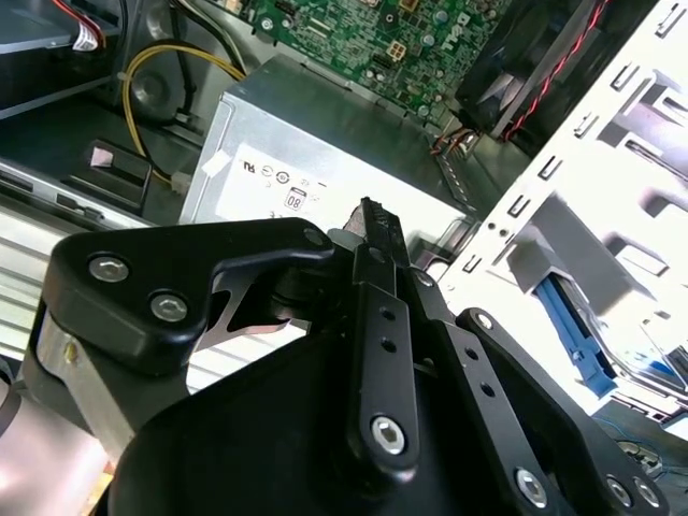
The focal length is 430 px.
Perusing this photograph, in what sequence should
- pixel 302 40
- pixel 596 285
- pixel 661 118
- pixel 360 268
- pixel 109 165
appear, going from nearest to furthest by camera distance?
pixel 360 268 → pixel 109 165 → pixel 596 285 → pixel 302 40 → pixel 661 118

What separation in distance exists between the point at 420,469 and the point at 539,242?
37.3 cm

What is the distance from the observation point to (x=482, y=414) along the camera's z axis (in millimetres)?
73

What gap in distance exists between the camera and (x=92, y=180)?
0.216 meters

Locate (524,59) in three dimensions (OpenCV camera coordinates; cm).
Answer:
(8.8, -9.5, 20.4)

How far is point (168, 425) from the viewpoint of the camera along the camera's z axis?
5.8cm

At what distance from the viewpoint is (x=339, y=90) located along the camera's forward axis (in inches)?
12.57

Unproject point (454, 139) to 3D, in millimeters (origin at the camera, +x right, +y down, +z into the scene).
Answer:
(74, -77, 281)

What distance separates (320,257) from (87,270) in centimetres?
5.2

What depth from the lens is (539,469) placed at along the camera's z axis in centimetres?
6.8

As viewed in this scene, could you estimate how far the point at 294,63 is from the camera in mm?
317

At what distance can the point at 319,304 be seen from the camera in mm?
113

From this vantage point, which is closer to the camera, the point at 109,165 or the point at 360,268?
the point at 360,268

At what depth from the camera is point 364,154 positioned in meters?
0.217

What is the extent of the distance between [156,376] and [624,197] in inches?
16.35

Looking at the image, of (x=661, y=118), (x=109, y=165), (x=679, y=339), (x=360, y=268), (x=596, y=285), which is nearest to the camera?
(x=360, y=268)

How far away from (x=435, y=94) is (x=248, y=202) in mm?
181

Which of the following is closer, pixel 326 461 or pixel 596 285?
pixel 326 461

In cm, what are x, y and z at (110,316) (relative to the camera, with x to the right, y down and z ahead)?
(-3.7, 1.0, 6.8)

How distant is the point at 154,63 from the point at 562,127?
0.969 feet

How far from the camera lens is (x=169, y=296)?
0.075m

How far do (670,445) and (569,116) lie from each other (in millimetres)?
2279

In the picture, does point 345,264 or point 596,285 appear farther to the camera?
point 596,285
